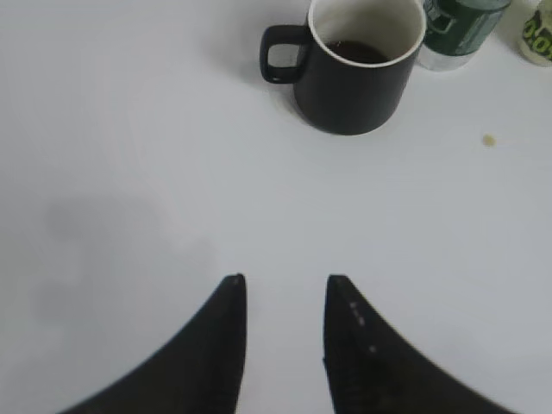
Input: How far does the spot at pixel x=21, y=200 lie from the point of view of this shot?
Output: about 0.326 m
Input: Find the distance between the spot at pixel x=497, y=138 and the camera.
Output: about 0.352 m
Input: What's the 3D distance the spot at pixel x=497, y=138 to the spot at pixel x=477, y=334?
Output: about 0.159 m
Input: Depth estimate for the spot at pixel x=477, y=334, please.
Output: about 0.297 m
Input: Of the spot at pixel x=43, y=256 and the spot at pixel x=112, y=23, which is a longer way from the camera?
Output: the spot at pixel x=112, y=23
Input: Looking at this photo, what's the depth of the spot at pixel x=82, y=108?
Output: about 0.356 m
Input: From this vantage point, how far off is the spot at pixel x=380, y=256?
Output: about 0.315 m
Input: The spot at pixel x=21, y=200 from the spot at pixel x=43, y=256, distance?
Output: about 0.050 m
